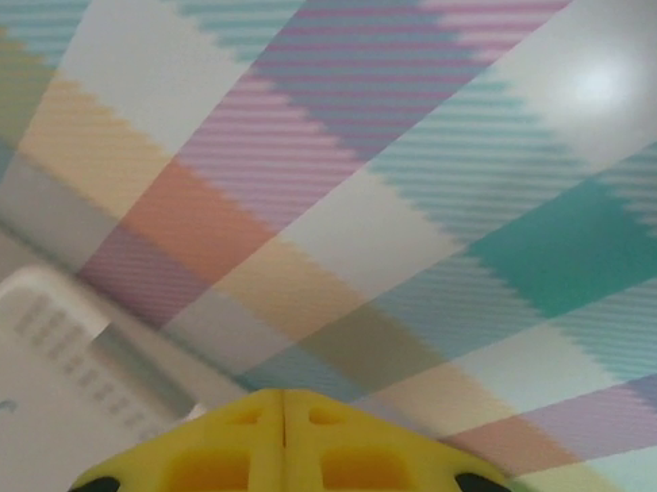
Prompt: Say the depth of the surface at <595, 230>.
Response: 32.1 cm

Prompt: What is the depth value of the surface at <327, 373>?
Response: 47.6 cm

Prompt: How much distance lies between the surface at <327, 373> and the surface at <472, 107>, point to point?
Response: 28.0 cm

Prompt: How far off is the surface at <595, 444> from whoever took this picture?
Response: 47.5 cm

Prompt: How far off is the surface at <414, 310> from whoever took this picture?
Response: 39.8 cm

